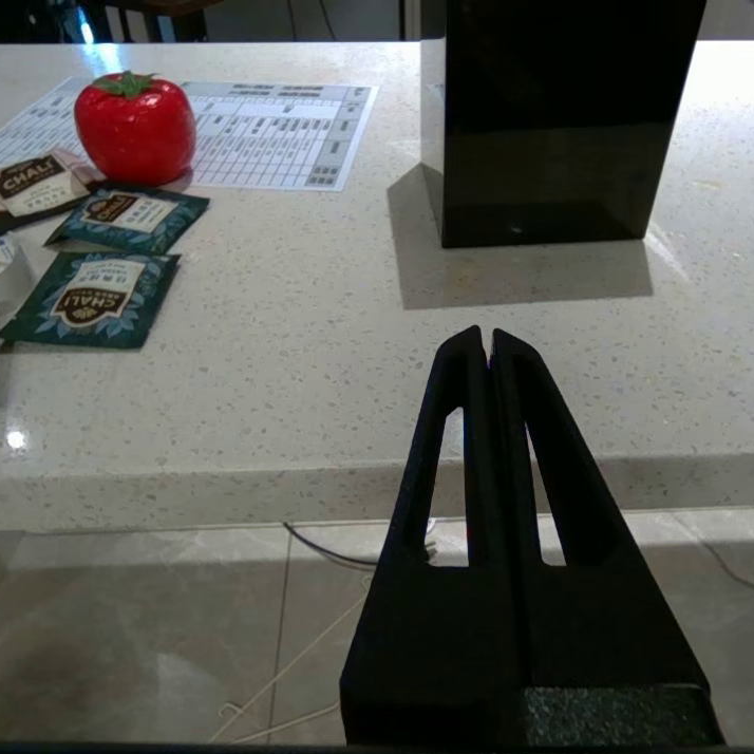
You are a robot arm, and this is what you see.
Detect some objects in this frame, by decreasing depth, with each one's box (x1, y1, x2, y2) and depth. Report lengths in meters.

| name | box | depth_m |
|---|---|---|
| red tomato | [74, 71, 195, 186] | 0.453 |
| green tea bag packet | [46, 184, 209, 256] | 0.439 |
| black box | [421, 0, 705, 247] | 0.381 |

